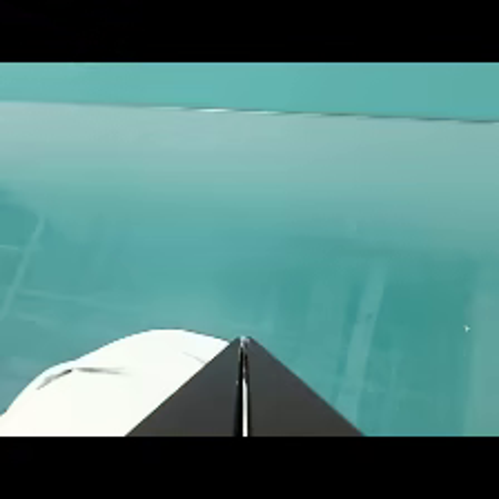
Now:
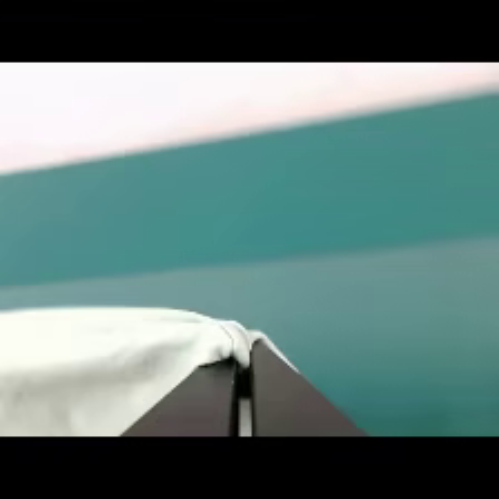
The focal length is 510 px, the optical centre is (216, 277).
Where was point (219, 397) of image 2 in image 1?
on the gripper
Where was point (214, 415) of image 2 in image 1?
on the gripper
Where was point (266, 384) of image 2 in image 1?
on the gripper
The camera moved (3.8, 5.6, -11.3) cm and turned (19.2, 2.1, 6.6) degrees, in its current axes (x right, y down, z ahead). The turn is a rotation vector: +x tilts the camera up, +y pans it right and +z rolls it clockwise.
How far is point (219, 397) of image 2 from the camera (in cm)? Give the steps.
Match in image 1: it moves with the camera, so can't triangulate
Estimated depth ≈ 12.3 cm
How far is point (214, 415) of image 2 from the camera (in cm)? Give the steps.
Match in image 1: it moves with the camera, so can't triangulate
Estimated depth ≈ 11.5 cm
